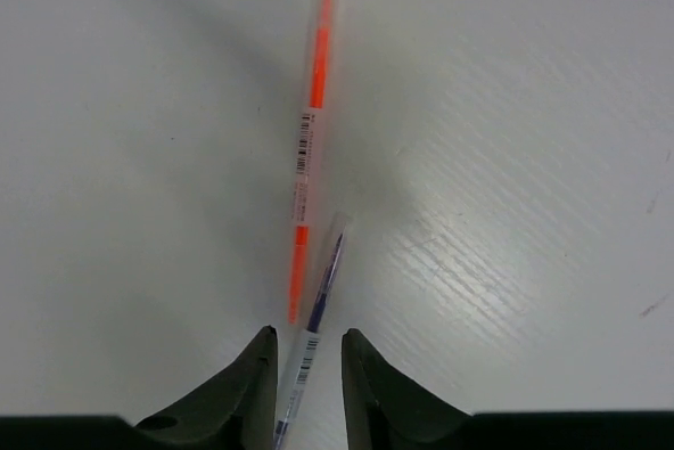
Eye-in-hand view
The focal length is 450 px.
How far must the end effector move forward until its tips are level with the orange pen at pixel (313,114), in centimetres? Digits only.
8.7
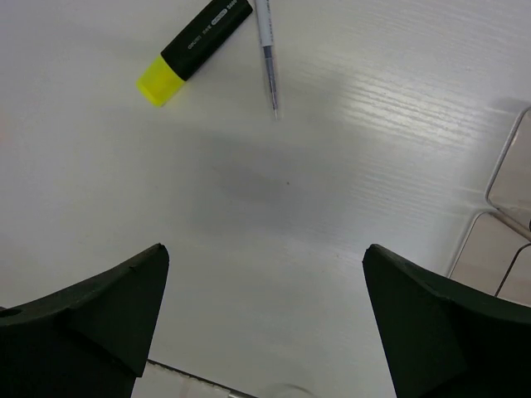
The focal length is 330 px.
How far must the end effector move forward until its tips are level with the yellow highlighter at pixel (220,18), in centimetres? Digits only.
17.0
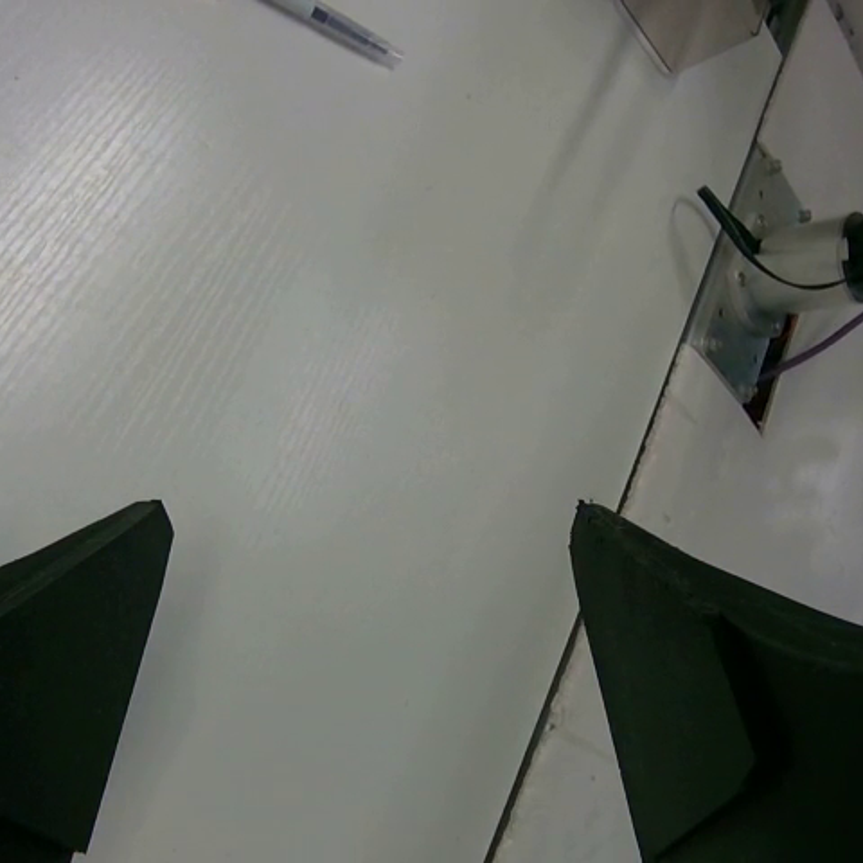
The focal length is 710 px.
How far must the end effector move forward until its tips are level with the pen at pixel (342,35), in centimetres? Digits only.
28.9
